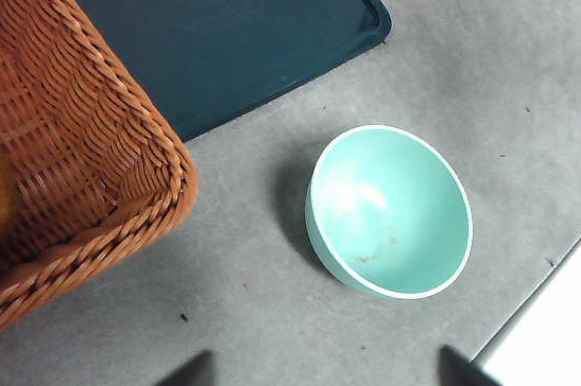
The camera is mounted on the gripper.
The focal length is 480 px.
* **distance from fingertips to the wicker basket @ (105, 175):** 22.2 cm
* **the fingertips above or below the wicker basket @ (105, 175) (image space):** below
